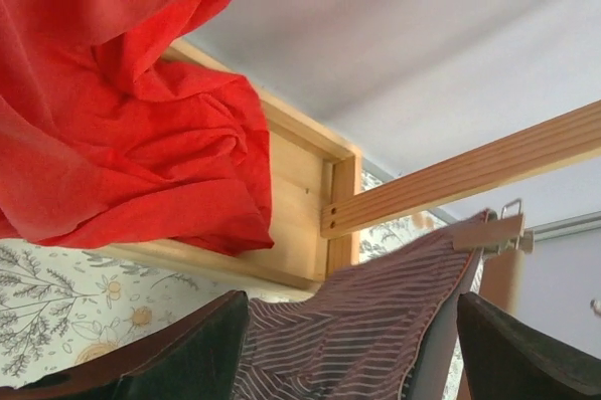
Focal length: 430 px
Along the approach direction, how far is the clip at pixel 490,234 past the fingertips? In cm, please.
Depth-wise, along the approach, the clip at pixel 490,234 lies in front of the fingers by 12.3 cm.
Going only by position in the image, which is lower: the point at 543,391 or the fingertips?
In the image, the point at 543,391 appears lower than the fingertips.
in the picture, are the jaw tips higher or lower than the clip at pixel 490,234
The jaw tips are lower in the picture.
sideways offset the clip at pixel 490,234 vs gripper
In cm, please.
To be in line with the clip at pixel 490,234, the fingertips should slide 9.6 cm right.
